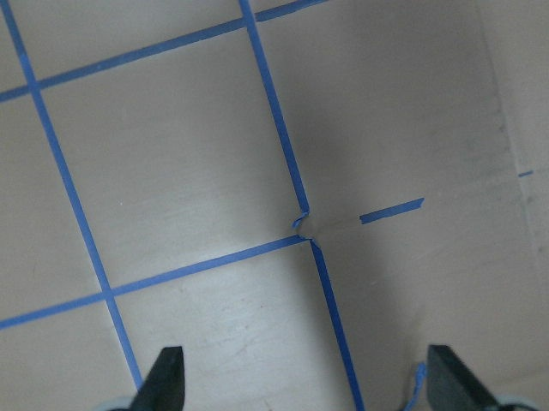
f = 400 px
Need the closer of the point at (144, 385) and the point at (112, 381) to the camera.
the point at (144, 385)
